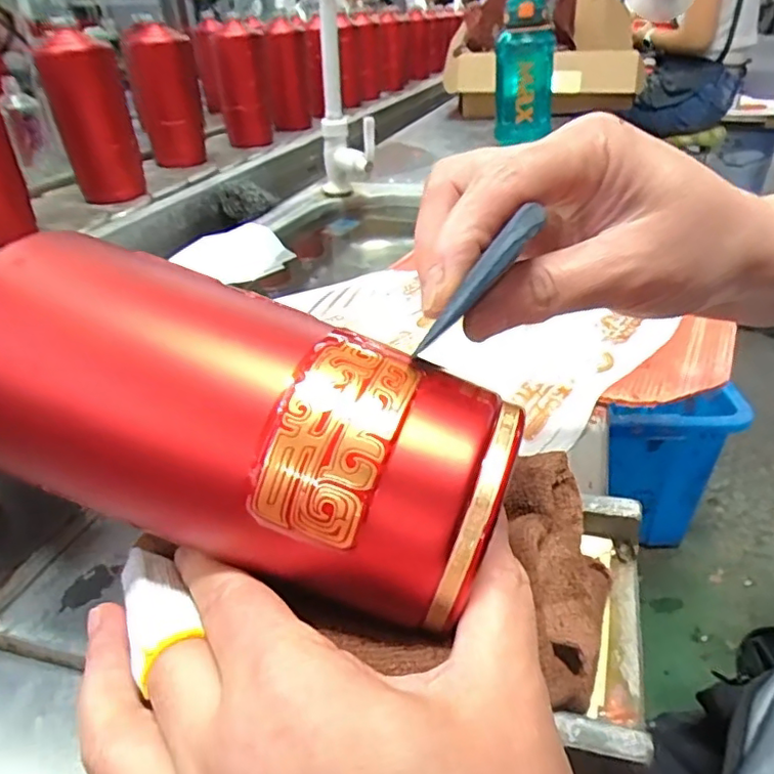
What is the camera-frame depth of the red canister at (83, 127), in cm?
70.7
